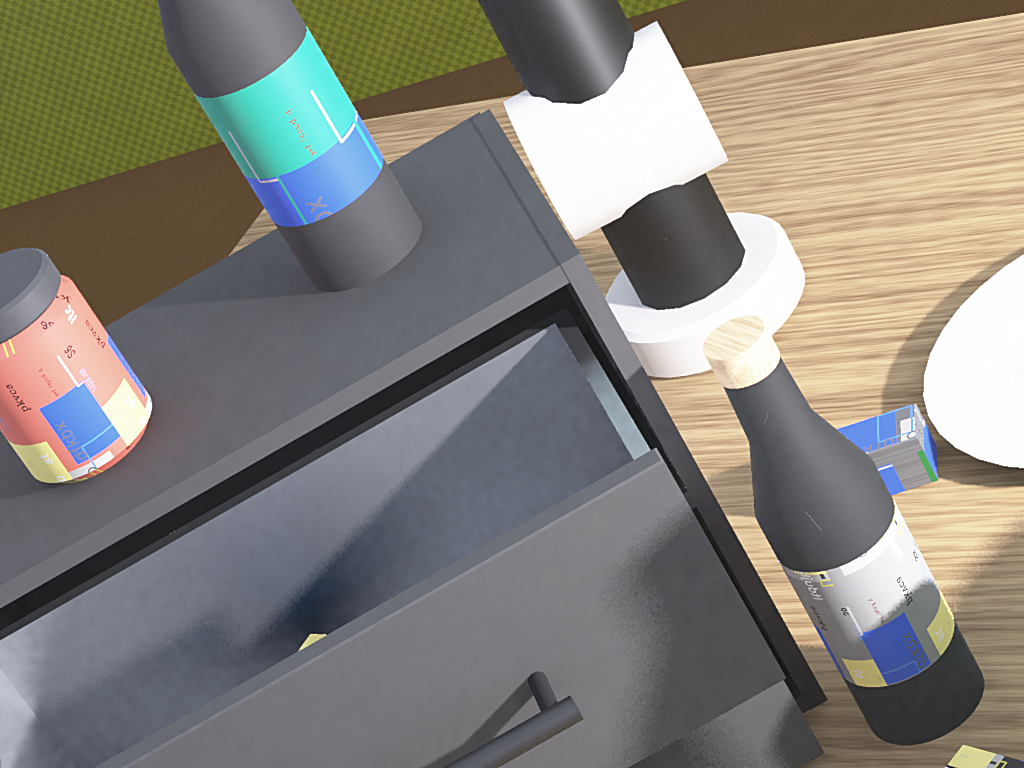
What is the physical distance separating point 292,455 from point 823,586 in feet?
1.042

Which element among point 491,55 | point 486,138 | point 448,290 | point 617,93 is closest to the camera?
point 448,290

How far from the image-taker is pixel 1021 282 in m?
1.584

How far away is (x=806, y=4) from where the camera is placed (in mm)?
3982

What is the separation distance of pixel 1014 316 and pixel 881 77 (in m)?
0.340

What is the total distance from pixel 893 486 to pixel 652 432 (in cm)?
18.3

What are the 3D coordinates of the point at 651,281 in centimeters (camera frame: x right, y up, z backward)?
(8.2, 6.0, -168.1)

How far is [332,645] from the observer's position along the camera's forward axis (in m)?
1.135

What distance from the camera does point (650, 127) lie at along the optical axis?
161.4 cm

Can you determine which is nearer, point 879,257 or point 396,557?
point 396,557

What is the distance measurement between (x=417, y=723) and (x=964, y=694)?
31.4 cm

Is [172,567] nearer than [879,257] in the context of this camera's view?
Yes

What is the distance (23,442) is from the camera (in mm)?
1298

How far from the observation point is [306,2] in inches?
170.28

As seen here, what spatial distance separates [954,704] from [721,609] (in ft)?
0.725

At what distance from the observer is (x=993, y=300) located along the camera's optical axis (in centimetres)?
158.1

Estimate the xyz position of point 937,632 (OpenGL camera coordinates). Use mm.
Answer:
(198, -116, -1327)

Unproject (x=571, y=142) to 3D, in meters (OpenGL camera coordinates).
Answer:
(0.034, 0.137, -1.617)

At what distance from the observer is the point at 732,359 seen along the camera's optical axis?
124.7cm

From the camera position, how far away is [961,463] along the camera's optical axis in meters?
1.505

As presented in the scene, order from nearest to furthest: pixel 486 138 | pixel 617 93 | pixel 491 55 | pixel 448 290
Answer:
pixel 448 290, pixel 486 138, pixel 617 93, pixel 491 55

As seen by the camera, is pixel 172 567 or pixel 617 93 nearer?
pixel 172 567

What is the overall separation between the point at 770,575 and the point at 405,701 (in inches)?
15.63
